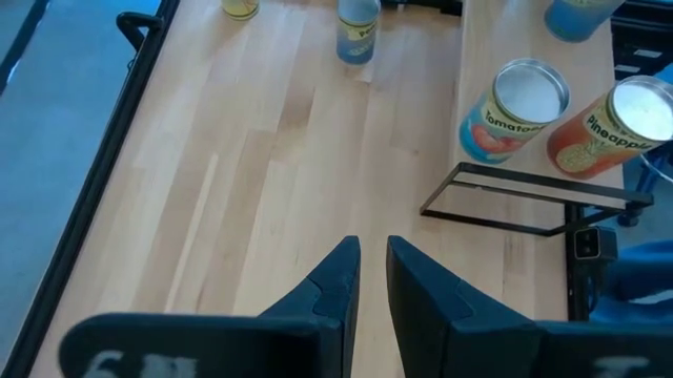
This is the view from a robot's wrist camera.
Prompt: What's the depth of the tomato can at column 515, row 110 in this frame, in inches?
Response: 12.0 in

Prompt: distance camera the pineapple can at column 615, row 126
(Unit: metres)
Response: 0.307 m

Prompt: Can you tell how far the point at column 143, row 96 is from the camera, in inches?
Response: 22.6 in

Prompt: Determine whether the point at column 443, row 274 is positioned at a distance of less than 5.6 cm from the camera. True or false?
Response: false

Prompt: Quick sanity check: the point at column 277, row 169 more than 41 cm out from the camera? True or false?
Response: true

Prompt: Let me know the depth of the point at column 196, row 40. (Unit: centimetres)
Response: 61.3 cm

